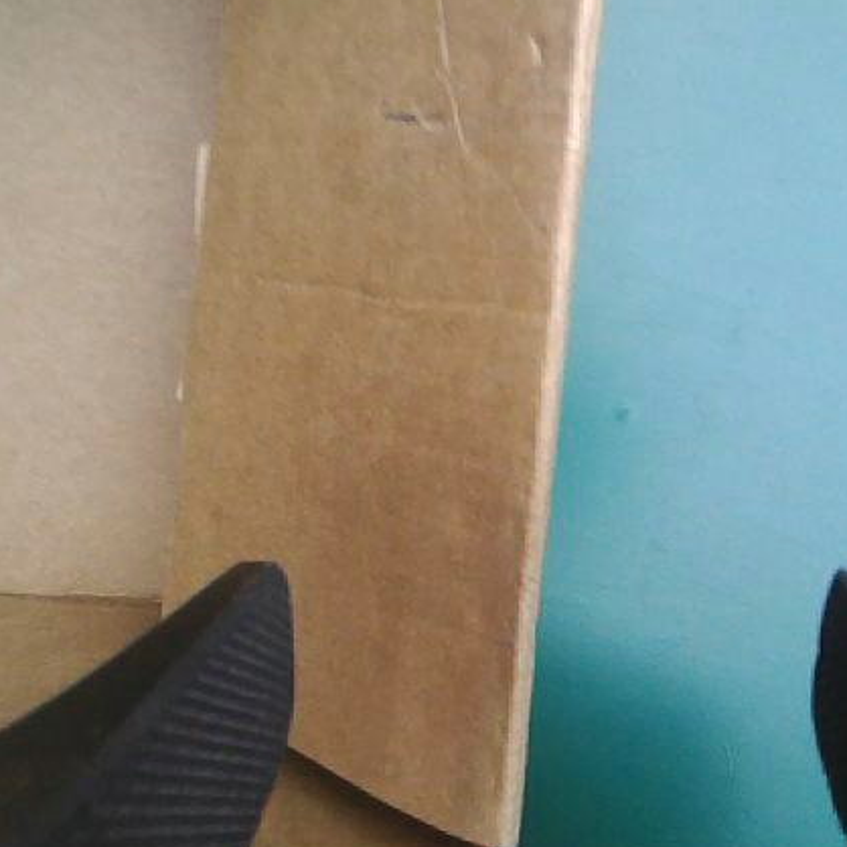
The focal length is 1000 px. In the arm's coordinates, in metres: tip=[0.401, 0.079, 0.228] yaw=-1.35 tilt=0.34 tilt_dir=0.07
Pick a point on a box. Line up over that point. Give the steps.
Box: at (179, 128)
Spot straight below the gripper: (519, 481)
Offset right in the picture ≈ -0.088 m
Offset up in the picture ≈ 0.088 m
Picture right, in the arm's axes = (cos(yaw), sin(yaw)) = (cos(-1.35), sin(-1.35)) = (0.219, -0.976)
Picture up, in the arm's axes = (-sin(yaw), cos(yaw)) = (0.976, 0.219)
Move = offset right × picture right + offset up × picture up = -0.088 × (0.219, -0.976) + 0.088 × (0.976, 0.219) = (0.067, 0.105) m
New position = tip + move = (0.401, 0.079) + (0.067, 0.105) = (0.468, 0.184) m
Length of the move = √(0.067² + 0.105²) = 0.125 m
Lined up to begin with (within 0.02 m)? 0.125 ≥ 0.02, so no
